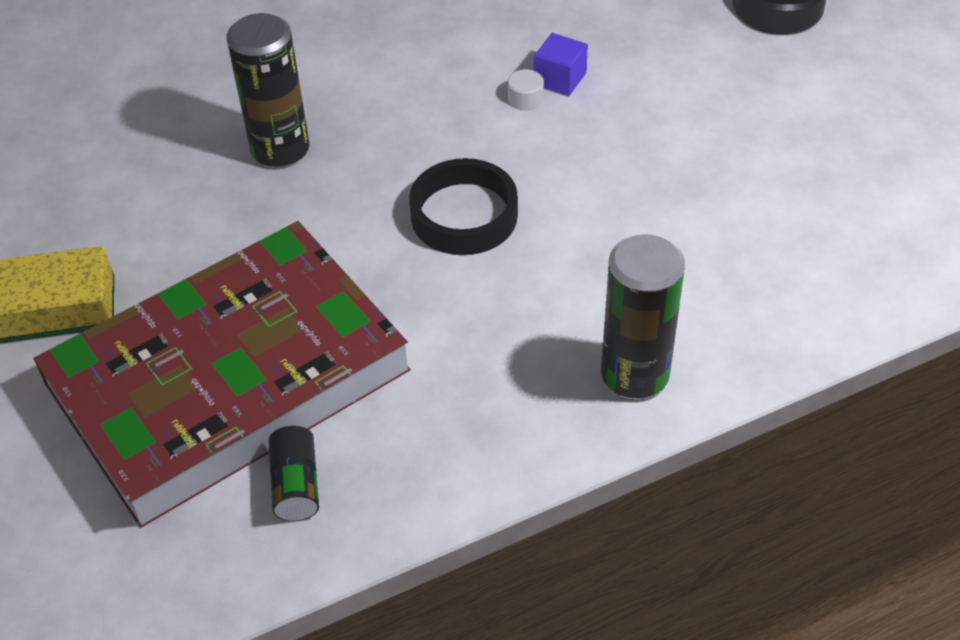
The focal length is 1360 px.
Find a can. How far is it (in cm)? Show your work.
Pixel: (269, 89)
Opposite edges: (254, 14), (285, 166)
Apparent span = √((285 − 254)² + (166 − 14)²) = 155 px
Actual span ≈ 13.8 cm
Depth = focal length × actual span / apparent span = 1360 × 13.8 / 155 = 121.1 cm
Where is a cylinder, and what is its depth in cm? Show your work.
Pixel: (525, 89)
Opposite edges: (526, 70), (526, 109)
Apparent span = 109 − 70 = 39 px
Actual span ≈ 3.6 cm
Depth = focal length × actual span / apparent span = 1360 × 3.6 / 39 = 125.5 cm
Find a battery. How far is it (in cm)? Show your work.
Pixel: (293, 473)
Opposite edges: (291, 426), (296, 520)
Apparent span = √((296 − 291)² + (520 − 426)²) = 94 px
Actual span ≈ 6.8 cm
Depth = focal length × actual span / apparent span = 1360 × 6.8 / 94 = 98.4 cm
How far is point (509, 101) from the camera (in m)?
1.245
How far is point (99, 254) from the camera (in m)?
1.089
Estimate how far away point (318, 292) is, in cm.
106.0
